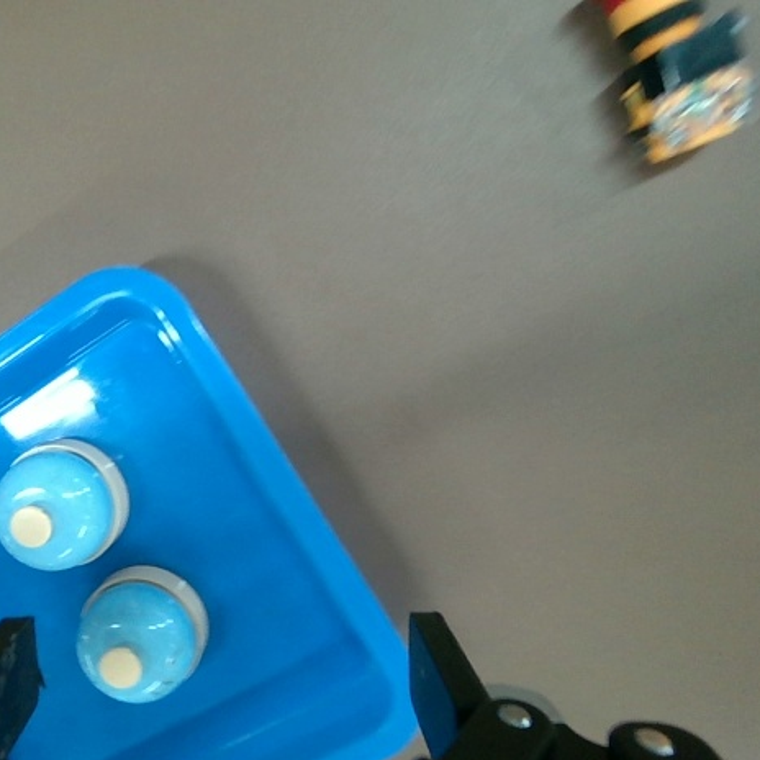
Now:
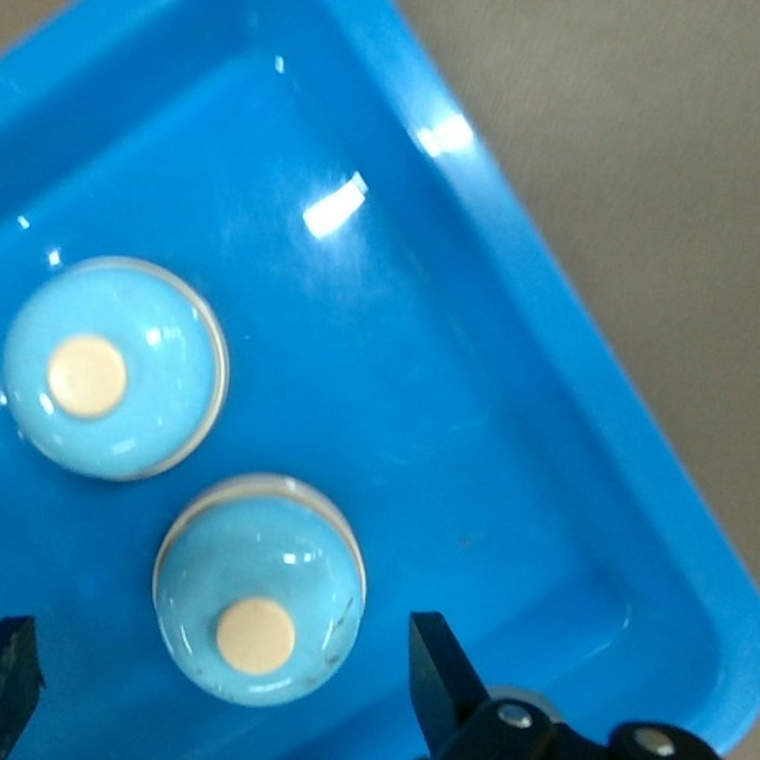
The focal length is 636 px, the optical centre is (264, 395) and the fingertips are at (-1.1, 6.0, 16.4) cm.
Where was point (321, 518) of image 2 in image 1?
[172, 597]
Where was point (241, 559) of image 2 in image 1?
[118, 622]
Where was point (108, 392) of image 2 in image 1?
[41, 534]
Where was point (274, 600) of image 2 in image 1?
[133, 647]
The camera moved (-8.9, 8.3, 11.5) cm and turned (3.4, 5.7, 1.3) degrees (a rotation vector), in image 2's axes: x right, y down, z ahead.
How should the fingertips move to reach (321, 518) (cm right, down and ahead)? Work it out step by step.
In image 1: (172, 597)
Lens distortion: small
Without the rotation = (172, 597) rotated by (-3.4, -5.7, -1.3) degrees = (109, 647)
Disparity in x = 109 - 321 = -212 px
Pixels from centre = 109 - 264 = -155 px
Depth = (focal length * move right - pixels from centre * move ahead) / disparity = (636 * (-8.9) - (-155) * 11.5) / (-212) = (-5660.4 - (-1782.5)) / (-212) = -3877.9 / (-212) = 18.3 cm
Right of the camera = (x - centre x) * depth / focal length = (321 - 264) * 18.3 / 636 = 1.6 cm
Down from the camera = (y - centre y) * depth / focal length = (518 - 395) * 18.3 / 636 = 3.5 cm
Offset = (right, down, depth) - fingertips = (1.6, 3.5, 18.3) - (-1.1, 6.0, 16.4) = (2.7, -2.5, 1.9) cm
Is that point where the fingertips would close? no
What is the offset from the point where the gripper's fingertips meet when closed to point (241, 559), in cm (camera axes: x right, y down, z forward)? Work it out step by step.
In image 1: (118, 622)
Lens distortion: small
Without the rotation = (118, 622) rotated by (-3.4, -5.7, -1.3) degrees = (51, 677)
Disparity in x = 51 - 241 = -190 px
Pixels from centre = 51 - 264 = -213 px
Depth = (focal length * move right - pixels from centre * move ahead) / disparity = (636 * (-8.9) - (-213) * 11.5) / (-190) = (-5660.4 - (-2449.5)) / (-190) = -3210.9 / (-190) = 16.9 cm
Right of the camera = (x - centre x) * depth / focal length = (241 - 264) * 16.9 / 636 = -0.6 cm
Down from the camera = (y - centre y) * depth / focal length = (559 - 395) * 16.9 / 636 = 4.4 cm
Offset = (right, down, depth) - fingertips = (-0.6, 4.4, 16.9) - (-1.1, 6.0, 16.4) = (0.5, -1.6, 0.5) cm
Is that point where the fingertips would close? maybe
